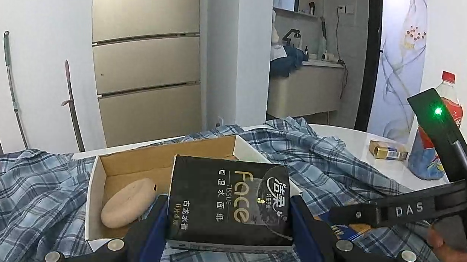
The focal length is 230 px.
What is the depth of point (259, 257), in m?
0.216
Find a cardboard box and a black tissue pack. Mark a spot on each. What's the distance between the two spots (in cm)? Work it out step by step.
Cardboard box: at (113, 171), depth ≈ 33.1 cm
Black tissue pack: at (225, 205), depth ≈ 10.9 cm
Difference in the image plane ≈ 18.2 cm
Depth difference = 33.1 − 10.9 = 22.2 cm
Total distance = √(difference in the image plane² + depth difference²) = √(18.2² + 22.2²) = 28.7 cm
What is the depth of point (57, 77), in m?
1.162
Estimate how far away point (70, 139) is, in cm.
135.1
